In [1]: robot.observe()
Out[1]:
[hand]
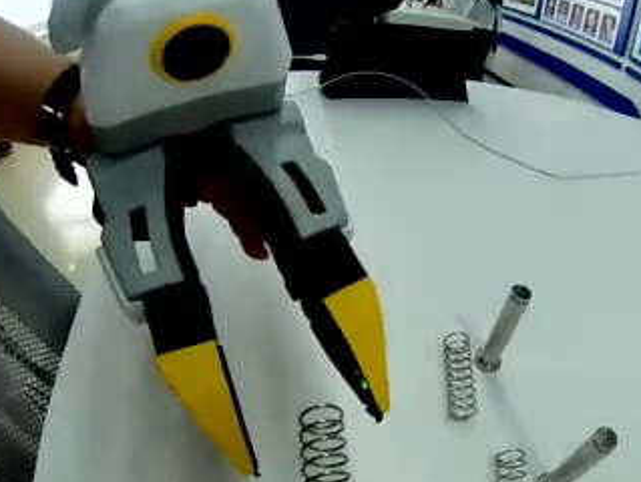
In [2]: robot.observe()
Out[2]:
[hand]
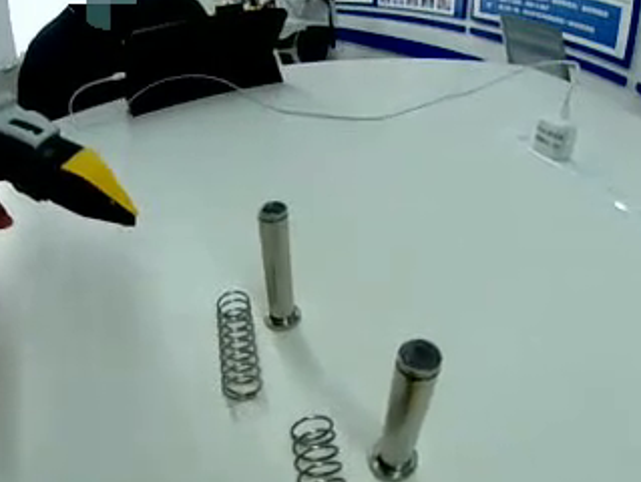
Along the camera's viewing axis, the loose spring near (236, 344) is 18 centimetres out.
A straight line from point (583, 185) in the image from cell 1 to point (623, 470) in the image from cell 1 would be 36 centimetres long.
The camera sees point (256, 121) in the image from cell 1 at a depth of 17 centimetres.
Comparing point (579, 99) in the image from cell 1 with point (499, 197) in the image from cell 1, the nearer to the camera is point (499, 197) in the image from cell 1.
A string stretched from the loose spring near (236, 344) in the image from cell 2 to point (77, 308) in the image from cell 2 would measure 10 centimetres.
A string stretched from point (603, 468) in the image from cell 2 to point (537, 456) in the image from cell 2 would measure 3 centimetres.
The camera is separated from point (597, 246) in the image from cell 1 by 33 centimetres.
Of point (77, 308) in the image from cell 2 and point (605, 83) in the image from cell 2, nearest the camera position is point (77, 308) in the image from cell 2.
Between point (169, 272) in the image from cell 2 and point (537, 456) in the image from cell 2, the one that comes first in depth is point (537, 456) in the image from cell 2.
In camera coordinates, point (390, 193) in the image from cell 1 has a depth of 37 centimetres.
